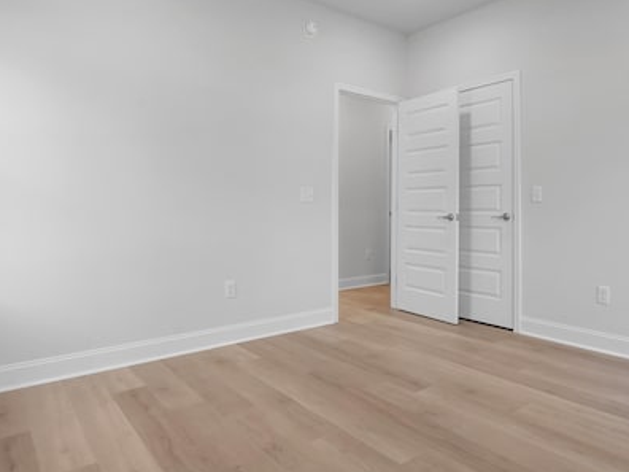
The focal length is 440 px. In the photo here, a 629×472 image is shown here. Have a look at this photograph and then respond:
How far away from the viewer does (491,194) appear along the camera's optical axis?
377 cm

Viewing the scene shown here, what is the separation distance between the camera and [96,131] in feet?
9.91

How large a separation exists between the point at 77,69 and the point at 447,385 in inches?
118

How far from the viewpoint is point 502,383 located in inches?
101

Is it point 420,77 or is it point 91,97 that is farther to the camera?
point 420,77

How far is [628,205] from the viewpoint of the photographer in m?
2.83

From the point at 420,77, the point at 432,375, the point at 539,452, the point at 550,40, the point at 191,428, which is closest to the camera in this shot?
the point at 539,452

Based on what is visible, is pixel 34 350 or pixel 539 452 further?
pixel 34 350

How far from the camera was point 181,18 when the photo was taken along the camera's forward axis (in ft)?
10.7

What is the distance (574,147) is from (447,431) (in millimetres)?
2368

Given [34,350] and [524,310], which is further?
[524,310]

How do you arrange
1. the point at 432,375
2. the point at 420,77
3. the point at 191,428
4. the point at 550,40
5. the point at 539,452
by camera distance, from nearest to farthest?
the point at 539,452 < the point at 191,428 < the point at 432,375 < the point at 550,40 < the point at 420,77

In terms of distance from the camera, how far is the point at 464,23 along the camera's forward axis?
3.90 meters

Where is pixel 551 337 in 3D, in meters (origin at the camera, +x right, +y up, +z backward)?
(1.89, -0.81, -3.34)

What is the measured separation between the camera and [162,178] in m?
3.25

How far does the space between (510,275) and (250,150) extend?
2.42 meters

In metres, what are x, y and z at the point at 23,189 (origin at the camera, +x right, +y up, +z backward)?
(-1.67, 0.29, -2.85)

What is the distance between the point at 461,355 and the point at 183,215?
223 centimetres

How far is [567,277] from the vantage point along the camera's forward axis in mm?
3228

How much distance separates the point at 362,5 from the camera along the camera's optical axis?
3887mm

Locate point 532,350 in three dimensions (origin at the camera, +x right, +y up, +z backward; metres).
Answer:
(1.62, -0.84, -3.13)

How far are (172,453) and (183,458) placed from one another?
72mm

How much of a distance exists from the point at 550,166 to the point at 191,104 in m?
2.81
